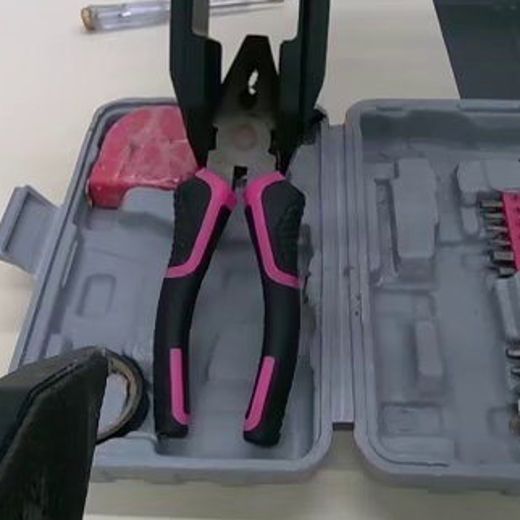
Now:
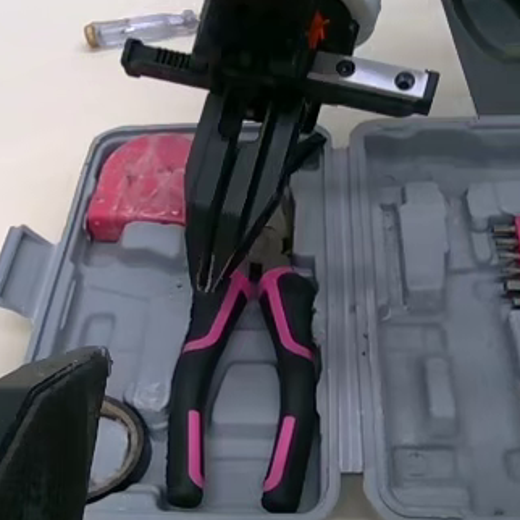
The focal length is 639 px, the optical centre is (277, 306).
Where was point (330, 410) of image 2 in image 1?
[323, 367]
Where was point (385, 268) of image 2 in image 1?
[377, 238]
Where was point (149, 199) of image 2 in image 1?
[150, 167]
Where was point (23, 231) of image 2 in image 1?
[27, 191]
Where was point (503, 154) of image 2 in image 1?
[492, 137]
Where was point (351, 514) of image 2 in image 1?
[342, 463]
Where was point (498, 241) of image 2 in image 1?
[485, 215]
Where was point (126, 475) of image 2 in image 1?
[125, 422]
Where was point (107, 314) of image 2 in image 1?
[107, 274]
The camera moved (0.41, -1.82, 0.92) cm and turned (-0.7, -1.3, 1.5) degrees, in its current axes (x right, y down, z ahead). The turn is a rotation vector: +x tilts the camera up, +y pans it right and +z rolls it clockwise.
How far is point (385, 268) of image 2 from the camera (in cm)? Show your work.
Same point in image 1: (377, 238)
Lens distortion: small
With the camera's turn undone = (377, 238) rotated by (0.7, 1.3, -1.5) degrees = (390, 227)
Shift in y = 227 − 268 = -41 px
Pixels from centre = 227 − 306 = -79 px
Depth = (focal length × move down − pixels from centre × move ahead) / shift = (639 × (-1.82) − (-79) × 0.92) / (-41) = (-1162.98 − (-72.68)) / (-41) = -1090.3 / (-41) = 26.6 cm
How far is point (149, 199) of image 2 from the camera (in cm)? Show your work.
Same point in image 1: (150, 167)
Lens distortion: small
With the camera's turn undone = (150, 167) rotated by (0.7, 1.3, -1.5) degrees = (161, 163)
Shift in y = 163 − 199 = -36 px
Pixels from centre = 163 − 306 = -143 px
Depth = (focal length × move down − pixels from centre × move ahead) / shift = (639 × (-1.82) − (-143) × 0.92) / (-36) = (-1162.98 − (-131.56)) / (-36) = -1031.42 / (-36) = 28.7 cm
